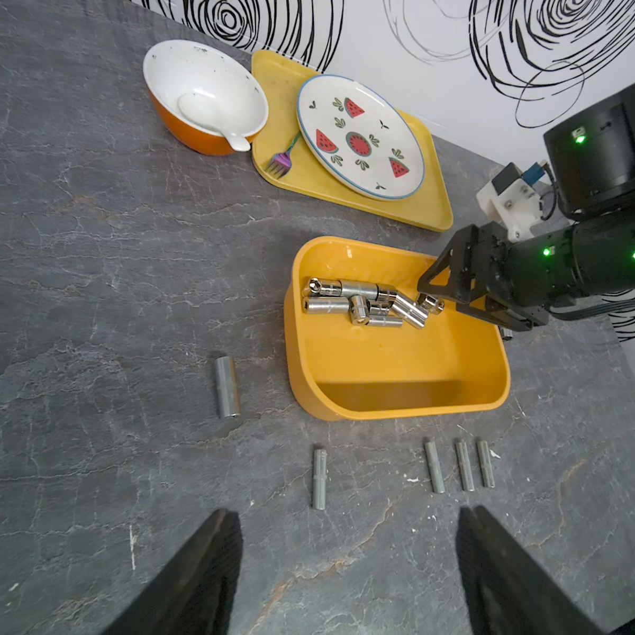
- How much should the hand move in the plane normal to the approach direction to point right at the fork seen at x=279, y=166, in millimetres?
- 82 mm to the left, then 52 mm up
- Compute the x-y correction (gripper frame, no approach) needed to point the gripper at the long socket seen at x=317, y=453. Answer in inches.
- 1.0 in to the left, then 5.9 in down
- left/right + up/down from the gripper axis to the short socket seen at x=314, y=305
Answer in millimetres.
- 34 mm to the left, then 62 mm down
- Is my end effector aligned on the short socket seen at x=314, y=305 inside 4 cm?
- no
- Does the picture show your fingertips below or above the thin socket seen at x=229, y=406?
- below
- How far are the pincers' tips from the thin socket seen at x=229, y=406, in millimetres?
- 219 mm
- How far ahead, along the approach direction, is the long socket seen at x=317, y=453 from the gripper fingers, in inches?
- 6.7 in
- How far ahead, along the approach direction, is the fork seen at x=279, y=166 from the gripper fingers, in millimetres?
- 396 mm
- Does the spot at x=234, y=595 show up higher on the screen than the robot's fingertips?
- no
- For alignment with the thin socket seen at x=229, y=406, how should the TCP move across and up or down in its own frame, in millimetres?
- 96 mm to the left, then 101 mm down
